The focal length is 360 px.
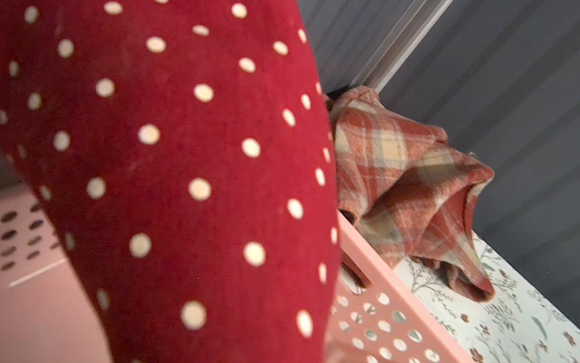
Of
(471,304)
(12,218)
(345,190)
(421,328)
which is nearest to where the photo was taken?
(12,218)

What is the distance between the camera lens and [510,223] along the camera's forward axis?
0.634 m

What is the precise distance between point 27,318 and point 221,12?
221mm

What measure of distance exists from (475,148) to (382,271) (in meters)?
0.407

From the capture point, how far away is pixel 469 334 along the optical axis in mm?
442

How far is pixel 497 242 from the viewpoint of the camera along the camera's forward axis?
25.55 inches

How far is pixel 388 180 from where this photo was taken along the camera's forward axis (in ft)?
1.448

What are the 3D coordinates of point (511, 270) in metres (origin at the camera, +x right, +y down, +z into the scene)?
(0.294, 0.110, 0.578)

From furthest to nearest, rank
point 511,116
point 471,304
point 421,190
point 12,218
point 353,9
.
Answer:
point 511,116 > point 471,304 > point 421,190 > point 353,9 > point 12,218

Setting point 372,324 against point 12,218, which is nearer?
point 12,218

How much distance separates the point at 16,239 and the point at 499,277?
0.566 metres

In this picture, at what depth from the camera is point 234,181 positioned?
0.061m

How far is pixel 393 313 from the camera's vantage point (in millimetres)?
292

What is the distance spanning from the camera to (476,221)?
0.653 metres

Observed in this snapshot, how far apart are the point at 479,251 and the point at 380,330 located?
1.083 ft

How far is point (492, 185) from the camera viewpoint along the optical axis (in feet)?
2.061

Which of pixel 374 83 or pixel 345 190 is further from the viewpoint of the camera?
pixel 374 83

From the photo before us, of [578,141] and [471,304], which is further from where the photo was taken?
[578,141]

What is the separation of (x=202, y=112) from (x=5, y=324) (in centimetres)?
21.8

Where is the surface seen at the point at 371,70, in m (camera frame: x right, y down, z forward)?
(0.130, -0.175, 0.629)

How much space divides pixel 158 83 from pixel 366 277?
26.4cm

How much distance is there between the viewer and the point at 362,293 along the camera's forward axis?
0.300 meters

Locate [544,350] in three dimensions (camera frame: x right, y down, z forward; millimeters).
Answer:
(284, 178, 499)
